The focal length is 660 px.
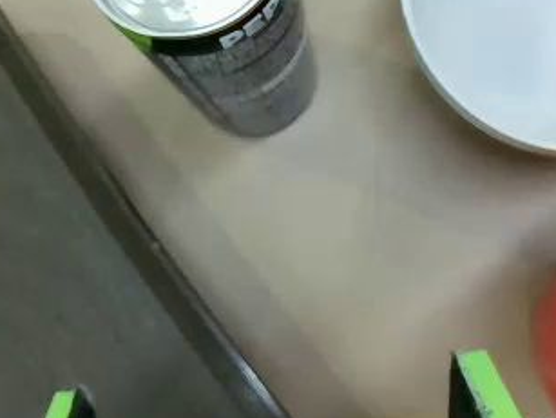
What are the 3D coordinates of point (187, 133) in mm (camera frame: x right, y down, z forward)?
(-35, -29, 251)

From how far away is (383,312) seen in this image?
0.782 ft

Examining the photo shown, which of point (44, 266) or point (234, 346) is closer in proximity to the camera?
point (234, 346)

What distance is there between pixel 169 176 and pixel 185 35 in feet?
0.383

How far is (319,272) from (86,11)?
5.69 inches

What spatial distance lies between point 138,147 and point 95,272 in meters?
0.052

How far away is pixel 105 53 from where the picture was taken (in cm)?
25.8

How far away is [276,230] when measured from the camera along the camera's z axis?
9.63 inches

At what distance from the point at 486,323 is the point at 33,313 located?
17.5 cm

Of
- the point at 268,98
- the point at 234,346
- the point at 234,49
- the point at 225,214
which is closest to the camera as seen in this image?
the point at 234,49

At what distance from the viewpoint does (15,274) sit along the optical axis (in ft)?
0.824

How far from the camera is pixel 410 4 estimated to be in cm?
19.6

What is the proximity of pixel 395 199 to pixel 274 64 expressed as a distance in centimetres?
8.6

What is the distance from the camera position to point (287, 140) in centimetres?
24.7

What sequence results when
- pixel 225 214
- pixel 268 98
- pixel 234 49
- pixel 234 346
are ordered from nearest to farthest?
1. pixel 234 49
2. pixel 268 98
3. pixel 234 346
4. pixel 225 214

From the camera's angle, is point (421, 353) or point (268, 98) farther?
point (421, 353)

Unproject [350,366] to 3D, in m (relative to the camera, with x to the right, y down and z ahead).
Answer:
(0.027, 0.058, 0.238)

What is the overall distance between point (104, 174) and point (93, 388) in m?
0.084

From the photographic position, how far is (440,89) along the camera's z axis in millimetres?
199

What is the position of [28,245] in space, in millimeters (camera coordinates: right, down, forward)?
(-100, 16, 252)

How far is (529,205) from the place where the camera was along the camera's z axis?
0.236 meters

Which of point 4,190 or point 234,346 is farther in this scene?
point 4,190

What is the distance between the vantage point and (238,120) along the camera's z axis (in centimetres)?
21.7
